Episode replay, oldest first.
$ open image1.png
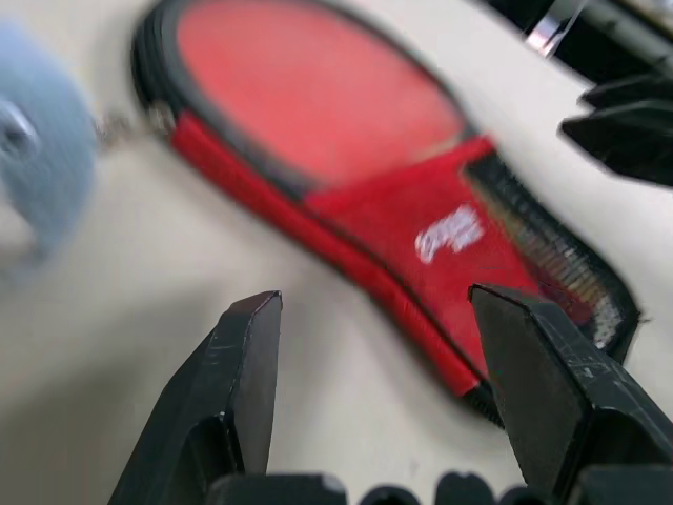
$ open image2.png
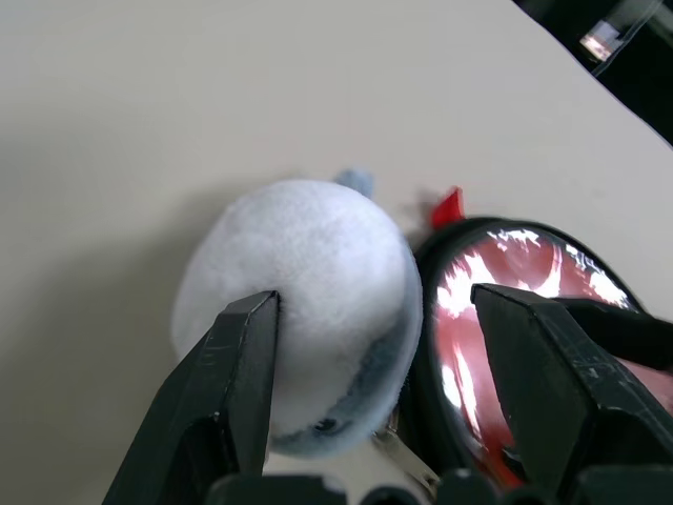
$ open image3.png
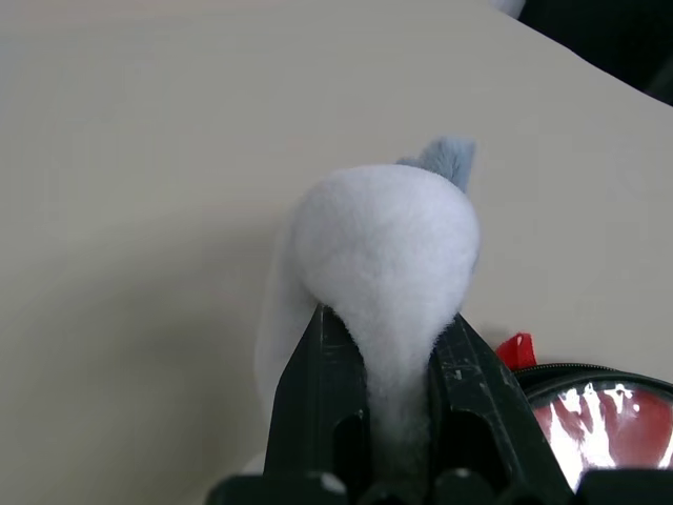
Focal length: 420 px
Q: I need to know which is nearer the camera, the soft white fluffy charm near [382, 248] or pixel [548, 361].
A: the soft white fluffy charm near [382, 248]
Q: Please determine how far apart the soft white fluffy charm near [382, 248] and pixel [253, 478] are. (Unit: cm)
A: 3.9 cm
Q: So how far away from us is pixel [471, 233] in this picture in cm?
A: 8.1 cm
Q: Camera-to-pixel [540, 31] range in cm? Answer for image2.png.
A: 47.8 cm
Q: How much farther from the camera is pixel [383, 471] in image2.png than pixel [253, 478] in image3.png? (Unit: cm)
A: 11.2 cm
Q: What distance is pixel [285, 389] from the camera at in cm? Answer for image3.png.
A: 6.4 cm
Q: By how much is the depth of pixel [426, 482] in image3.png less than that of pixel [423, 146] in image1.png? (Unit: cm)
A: 16.1 cm
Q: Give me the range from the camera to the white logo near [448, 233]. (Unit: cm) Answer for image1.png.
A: 18.6 cm
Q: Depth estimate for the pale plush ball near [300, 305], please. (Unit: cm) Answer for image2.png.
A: 9.9 cm
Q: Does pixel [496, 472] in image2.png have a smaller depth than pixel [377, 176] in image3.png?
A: no
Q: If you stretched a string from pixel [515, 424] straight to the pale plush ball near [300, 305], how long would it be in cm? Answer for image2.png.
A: 5.2 cm
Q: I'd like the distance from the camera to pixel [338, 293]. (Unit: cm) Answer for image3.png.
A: 7.3 cm
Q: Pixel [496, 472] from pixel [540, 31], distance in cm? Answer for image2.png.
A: 50.3 cm
